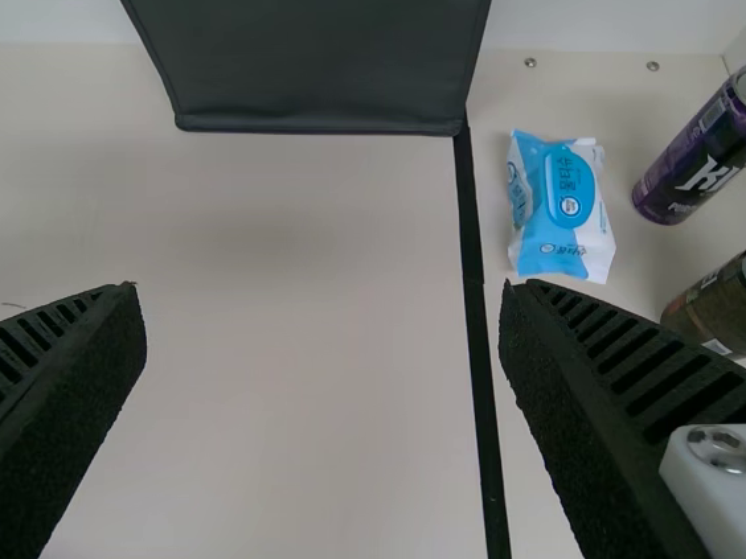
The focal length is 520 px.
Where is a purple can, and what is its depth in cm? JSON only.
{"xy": [736, 127], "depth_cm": 38.7}
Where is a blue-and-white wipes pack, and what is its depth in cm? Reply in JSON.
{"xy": [562, 235], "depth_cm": 44.1}
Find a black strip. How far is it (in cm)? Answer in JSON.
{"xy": [466, 210], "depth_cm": 50.7}
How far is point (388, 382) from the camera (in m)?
0.434
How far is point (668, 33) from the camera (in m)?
0.581
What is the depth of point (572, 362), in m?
0.084
